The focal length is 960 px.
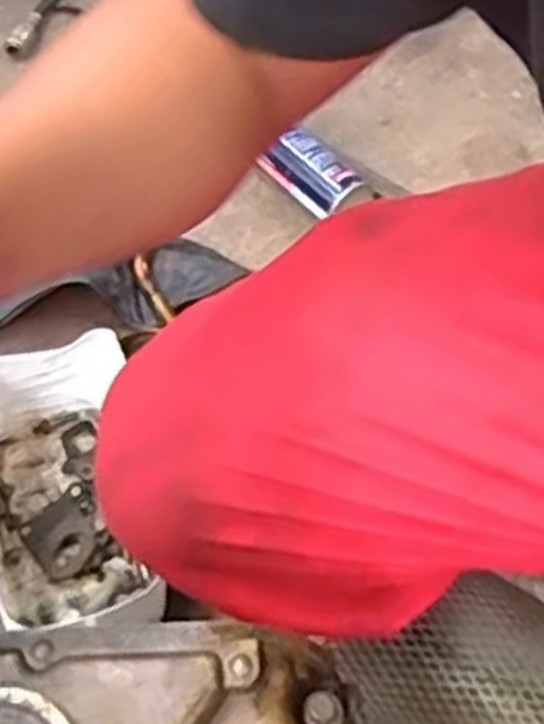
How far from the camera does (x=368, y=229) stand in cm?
49.5

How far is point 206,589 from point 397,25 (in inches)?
10.48

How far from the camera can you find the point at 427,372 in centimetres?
42.9

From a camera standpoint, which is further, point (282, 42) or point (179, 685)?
point (282, 42)

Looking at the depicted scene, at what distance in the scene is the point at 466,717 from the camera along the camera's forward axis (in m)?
0.60

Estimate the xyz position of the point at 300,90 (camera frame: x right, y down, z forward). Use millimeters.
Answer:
(13, -120, 412)

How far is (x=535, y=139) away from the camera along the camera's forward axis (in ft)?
3.40

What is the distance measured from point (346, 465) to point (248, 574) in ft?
0.24

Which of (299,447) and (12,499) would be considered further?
(12,499)

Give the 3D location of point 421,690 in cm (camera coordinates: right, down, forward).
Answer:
(8.7, 19.1, 60.9)

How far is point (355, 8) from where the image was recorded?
0.35m

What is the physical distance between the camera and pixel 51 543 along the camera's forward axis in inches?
29.21

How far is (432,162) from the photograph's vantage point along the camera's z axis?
1.02m

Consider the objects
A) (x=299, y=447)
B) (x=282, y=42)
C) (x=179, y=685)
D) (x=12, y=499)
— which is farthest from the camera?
(x=12, y=499)

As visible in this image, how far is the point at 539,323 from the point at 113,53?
0.22 metres

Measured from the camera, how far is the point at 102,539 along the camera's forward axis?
2.443 ft

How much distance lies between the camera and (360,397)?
430 millimetres

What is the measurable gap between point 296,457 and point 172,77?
17.4cm

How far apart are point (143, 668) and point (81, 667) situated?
2.0 cm

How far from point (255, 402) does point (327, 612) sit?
114 mm

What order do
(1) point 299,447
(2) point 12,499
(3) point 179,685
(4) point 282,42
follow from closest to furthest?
(3) point 179,685 < (4) point 282,42 < (1) point 299,447 < (2) point 12,499

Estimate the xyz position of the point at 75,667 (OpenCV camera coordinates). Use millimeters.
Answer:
(-63, 95, 316)
